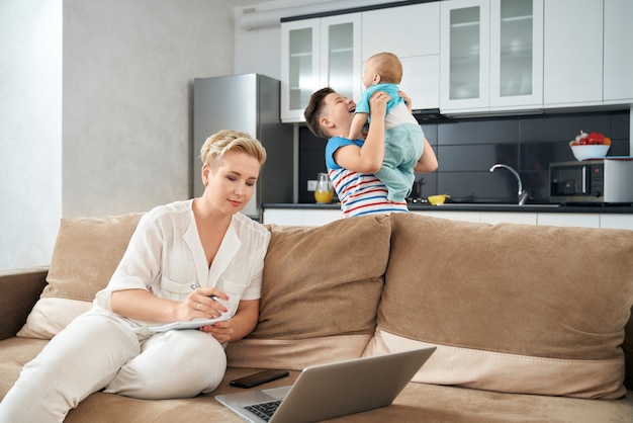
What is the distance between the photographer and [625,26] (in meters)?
3.92

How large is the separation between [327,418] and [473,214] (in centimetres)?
278

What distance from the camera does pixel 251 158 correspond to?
1.87 m

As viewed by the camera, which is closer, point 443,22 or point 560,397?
point 560,397

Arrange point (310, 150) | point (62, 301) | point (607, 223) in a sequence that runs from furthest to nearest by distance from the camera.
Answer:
point (310, 150)
point (607, 223)
point (62, 301)

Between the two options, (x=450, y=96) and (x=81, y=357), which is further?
(x=450, y=96)

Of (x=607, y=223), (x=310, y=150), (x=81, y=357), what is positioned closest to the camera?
(x=81, y=357)

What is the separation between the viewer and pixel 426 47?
4473 millimetres

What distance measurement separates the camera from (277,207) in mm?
4688

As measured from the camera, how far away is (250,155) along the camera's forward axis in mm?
1868

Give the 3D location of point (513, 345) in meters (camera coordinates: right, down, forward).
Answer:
(0.52, 0.35, 1.63)

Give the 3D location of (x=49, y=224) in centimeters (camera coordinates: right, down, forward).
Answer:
(-171, 8, 397)

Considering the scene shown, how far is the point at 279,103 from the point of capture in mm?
5039

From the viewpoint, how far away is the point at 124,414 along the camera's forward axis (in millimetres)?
1493

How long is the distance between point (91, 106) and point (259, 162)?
2.61 meters

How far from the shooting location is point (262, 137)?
479 cm

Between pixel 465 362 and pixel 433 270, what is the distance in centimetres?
27

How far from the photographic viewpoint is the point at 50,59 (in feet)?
12.8

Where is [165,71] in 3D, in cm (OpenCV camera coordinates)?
(-116, -107, 475)

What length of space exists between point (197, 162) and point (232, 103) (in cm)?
56

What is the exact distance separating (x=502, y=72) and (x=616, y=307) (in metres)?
2.98

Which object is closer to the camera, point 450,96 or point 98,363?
point 98,363

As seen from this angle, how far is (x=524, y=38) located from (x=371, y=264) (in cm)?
297
